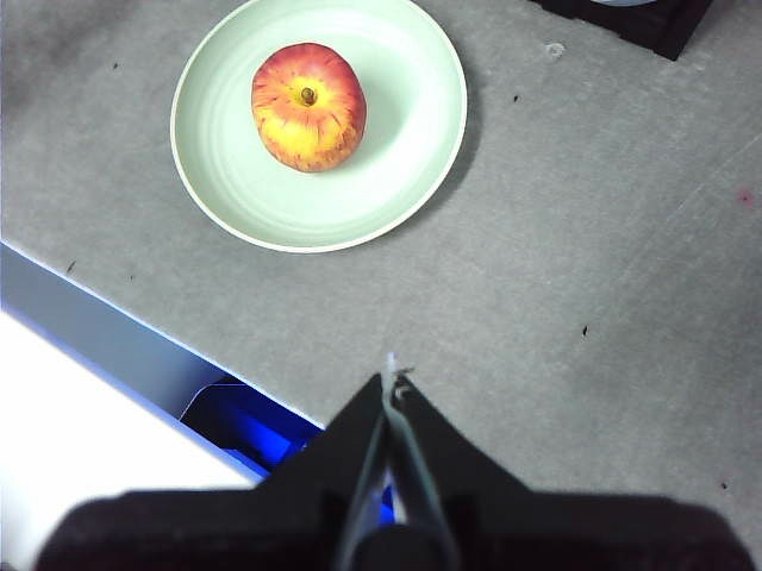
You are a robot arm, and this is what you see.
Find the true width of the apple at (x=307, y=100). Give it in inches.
2.6
